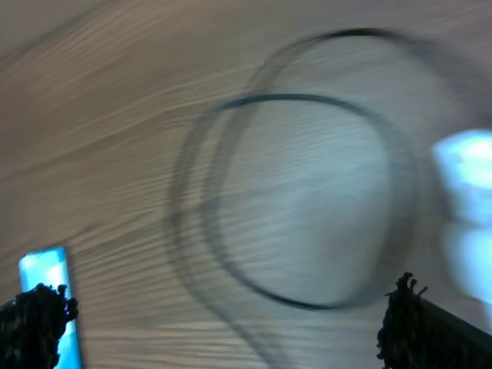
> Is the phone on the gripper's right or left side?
left
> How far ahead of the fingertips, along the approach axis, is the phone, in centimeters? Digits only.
25.6
